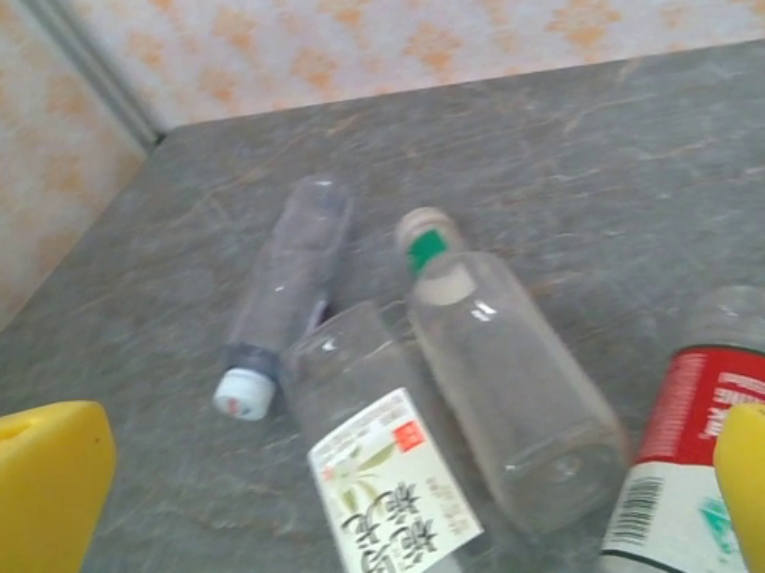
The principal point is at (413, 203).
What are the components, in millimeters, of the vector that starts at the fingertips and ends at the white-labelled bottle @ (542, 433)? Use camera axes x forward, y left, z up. (149, -52, -57)
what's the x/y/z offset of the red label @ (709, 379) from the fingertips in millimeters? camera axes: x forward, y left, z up (145, -117, -34)
